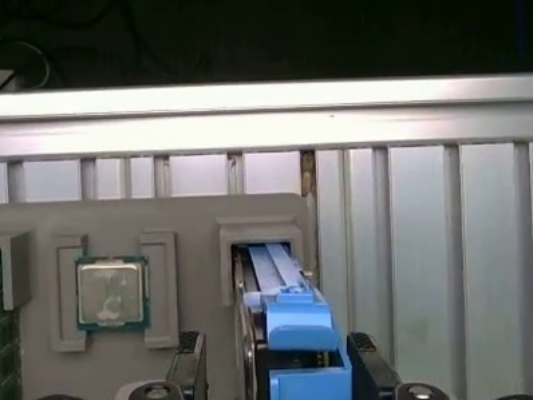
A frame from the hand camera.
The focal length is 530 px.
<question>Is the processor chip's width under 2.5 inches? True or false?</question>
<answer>true</answer>
